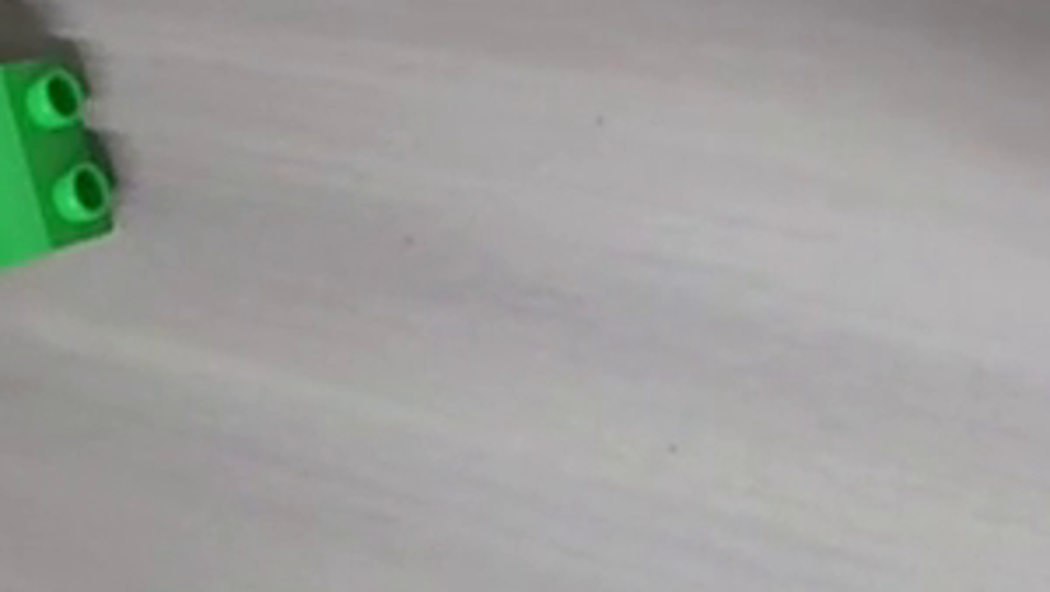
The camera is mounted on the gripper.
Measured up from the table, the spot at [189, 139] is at 0.0 cm.
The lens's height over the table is 18.7 cm.
